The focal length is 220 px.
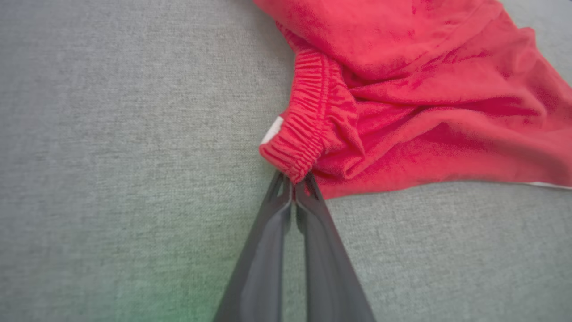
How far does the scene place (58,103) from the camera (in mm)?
103

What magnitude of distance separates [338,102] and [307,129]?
2.1 cm

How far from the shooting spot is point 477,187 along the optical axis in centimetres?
12.0

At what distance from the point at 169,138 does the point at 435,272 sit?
0.142 m

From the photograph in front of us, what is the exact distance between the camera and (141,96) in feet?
0.361

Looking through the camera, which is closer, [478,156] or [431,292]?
[431,292]

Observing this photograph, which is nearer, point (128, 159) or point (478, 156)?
point (128, 159)

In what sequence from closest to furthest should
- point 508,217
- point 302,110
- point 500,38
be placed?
1. point 302,110
2. point 508,217
3. point 500,38

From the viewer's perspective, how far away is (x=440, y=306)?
0.096 m

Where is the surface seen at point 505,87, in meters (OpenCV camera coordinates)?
(0.136, -0.039, 0.127)

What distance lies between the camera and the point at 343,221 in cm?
10.2

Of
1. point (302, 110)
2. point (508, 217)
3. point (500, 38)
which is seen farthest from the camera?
point (500, 38)

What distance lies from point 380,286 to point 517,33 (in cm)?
19.6

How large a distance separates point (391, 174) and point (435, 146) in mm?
33

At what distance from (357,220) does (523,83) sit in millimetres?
154

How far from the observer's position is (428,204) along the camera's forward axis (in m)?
0.111

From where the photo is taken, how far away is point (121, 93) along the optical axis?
109 mm

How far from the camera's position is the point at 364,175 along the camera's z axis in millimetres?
108

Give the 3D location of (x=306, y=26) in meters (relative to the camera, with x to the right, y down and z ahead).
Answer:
(0.011, -0.061, 0.105)

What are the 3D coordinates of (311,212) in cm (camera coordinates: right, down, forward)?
(0.9, 2.0, 7.4)

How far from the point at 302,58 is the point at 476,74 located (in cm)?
11.5

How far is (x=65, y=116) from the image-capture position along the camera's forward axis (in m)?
0.101
